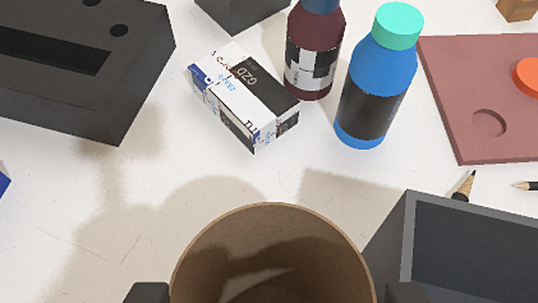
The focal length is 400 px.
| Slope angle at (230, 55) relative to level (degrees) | 0 |
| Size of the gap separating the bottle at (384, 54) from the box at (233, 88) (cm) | 3.1 |
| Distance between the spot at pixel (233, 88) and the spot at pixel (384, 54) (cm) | 12.7 |
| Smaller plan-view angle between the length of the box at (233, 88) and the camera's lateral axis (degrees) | 50 |
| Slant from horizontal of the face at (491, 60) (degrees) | 0 |
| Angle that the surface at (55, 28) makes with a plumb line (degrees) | 90 |
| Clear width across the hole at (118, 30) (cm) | 1.5 |
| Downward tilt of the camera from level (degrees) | 60 |
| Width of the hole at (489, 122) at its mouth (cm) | 3.0 |
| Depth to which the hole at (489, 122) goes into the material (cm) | 0.6 |
